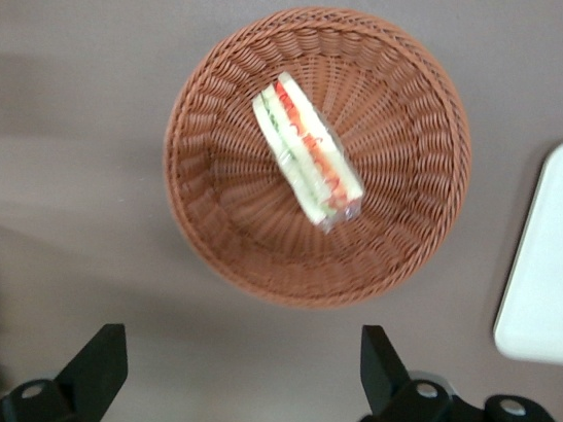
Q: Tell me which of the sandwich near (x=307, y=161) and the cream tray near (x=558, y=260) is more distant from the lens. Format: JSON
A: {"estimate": "cream tray"}
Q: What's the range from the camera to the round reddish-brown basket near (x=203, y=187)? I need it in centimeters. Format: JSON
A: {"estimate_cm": 42.5}
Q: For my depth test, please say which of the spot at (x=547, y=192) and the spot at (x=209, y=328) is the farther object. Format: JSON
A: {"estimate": "spot at (x=209, y=328)"}
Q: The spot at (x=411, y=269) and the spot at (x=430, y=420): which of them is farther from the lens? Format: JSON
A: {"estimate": "spot at (x=411, y=269)"}
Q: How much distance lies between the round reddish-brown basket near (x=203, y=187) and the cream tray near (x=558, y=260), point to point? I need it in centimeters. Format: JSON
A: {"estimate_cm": 40.9}
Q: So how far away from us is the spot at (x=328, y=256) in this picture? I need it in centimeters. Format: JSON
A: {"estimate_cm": 45.4}
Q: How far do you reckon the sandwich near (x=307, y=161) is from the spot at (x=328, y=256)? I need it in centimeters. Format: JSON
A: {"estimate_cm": 15.6}
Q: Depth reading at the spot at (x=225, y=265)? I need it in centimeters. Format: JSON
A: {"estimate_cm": 42.0}
